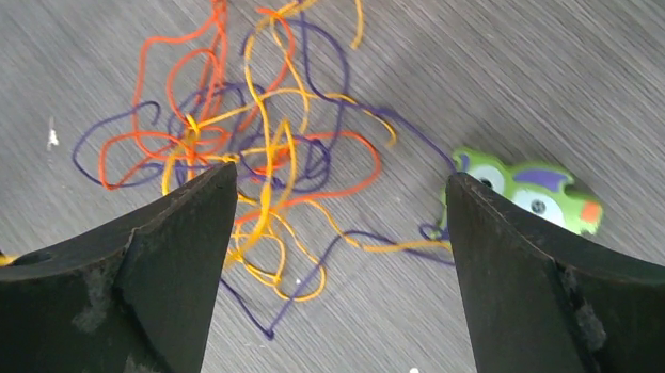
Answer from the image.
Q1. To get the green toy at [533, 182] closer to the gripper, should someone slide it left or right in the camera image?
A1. left

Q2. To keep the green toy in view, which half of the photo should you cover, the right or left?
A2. left

